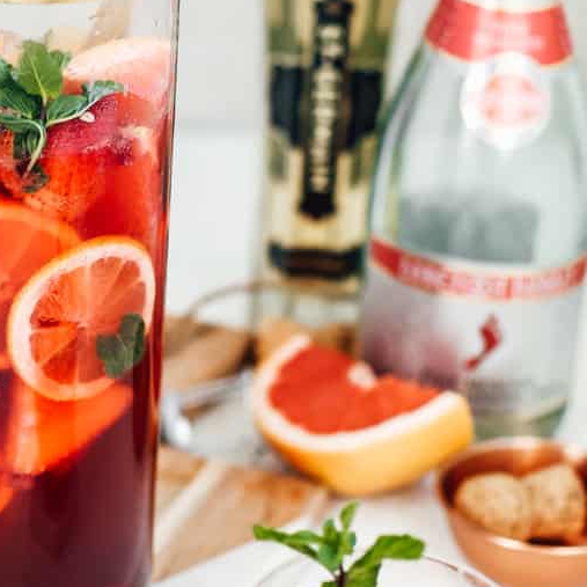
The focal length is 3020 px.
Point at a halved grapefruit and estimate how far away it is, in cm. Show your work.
Position in the image: (354, 418)
Edges: (254, 390), (461, 449)
Size in the image = sqrt((461 - 254)^2 + (449 - 390)^2) = 215 px
Physical size: about 8.9 cm
Depth = focal length * physical size / size in the image = 3020 * 8.9 / 215 = 125.0 cm
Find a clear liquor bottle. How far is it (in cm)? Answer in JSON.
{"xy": [325, 38], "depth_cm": 132.0}
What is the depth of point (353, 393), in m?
1.273
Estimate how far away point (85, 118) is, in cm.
102.9
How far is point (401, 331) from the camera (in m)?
1.297
